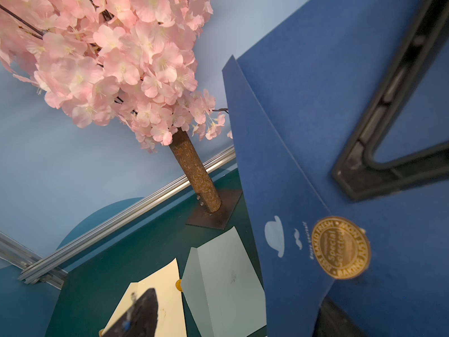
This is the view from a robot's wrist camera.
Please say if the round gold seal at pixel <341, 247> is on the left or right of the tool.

right

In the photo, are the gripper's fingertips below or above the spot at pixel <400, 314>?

above

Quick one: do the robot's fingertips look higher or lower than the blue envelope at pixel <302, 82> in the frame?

lower

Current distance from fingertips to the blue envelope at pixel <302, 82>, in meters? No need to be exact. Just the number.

0.10

